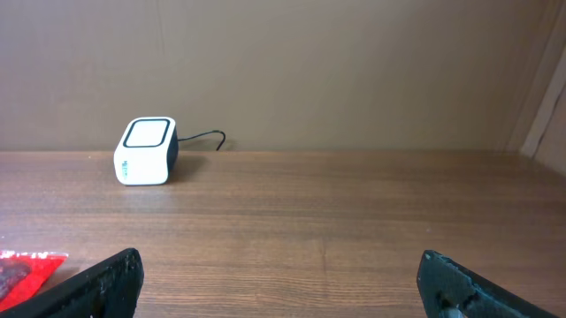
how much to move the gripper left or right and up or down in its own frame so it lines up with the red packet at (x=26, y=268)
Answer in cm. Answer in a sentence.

The sideways and vertical offset from the gripper's axis to the red packet at (x=26, y=268) is 26.8 cm left and 15.9 cm down.

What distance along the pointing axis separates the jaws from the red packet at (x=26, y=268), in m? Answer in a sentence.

In the pointing direction, the distance still to close between the jaws and the red packet at (x=26, y=268) is 0.151 m.

